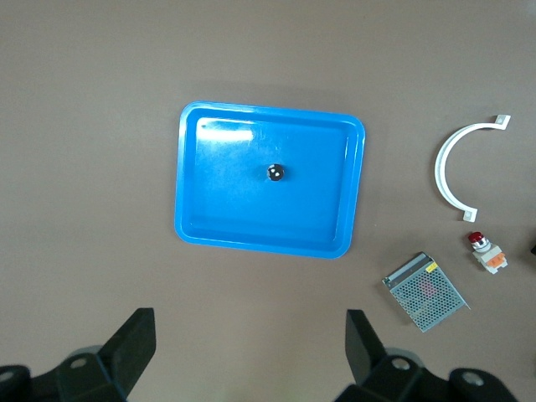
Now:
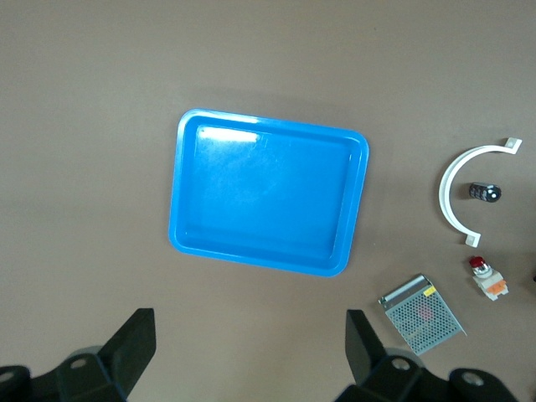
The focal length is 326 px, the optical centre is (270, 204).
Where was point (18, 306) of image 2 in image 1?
[28, 306]
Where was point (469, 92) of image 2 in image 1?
[457, 73]
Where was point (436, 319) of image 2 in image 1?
[440, 294]
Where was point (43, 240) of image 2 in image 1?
[50, 239]
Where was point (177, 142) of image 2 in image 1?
[179, 135]
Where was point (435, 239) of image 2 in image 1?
[434, 216]
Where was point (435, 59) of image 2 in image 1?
[423, 43]
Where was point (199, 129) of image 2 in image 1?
[200, 121]
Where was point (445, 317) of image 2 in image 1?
[448, 292]
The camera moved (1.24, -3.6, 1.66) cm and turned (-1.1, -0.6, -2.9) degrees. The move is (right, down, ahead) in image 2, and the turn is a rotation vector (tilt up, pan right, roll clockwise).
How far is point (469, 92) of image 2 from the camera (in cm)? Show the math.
In image 1: (457, 73)
Lens distortion: small
Without the rotation = (457, 73) rotated by (1.1, 0.6, 2.9) degrees = (470, 75)
Parallax in y = 75 - 92 = -17 px
Pixels from centre = 75 - 204 = -129 px
Depth = (focal length * move down - pixels from centre * move ahead) / parallax = (326 * (-3.6) - (-129) * 1.66) / (-17) = (-1173.6 - (-214.14)) / (-17) = -959.46 / (-17) = 56.4 cm
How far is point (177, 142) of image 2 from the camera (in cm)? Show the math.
In image 1: (179, 135)
Lens distortion: small
Without the rotation = (179, 135) rotated by (1.1, 0.6, 2.9) degrees = (186, 124)
Parallax in y = 124 - 142 = -18 px
Pixels from centre = 124 - 204 = -80 px
Depth = (focal length * move down - pixels from centre * move ahead) / parallax = (326 * (-3.6) - (-80) * 1.66) / (-18) = (-1173.6 - (-132.8)) / (-18) = -1040.8 / (-18) = 57.8 cm
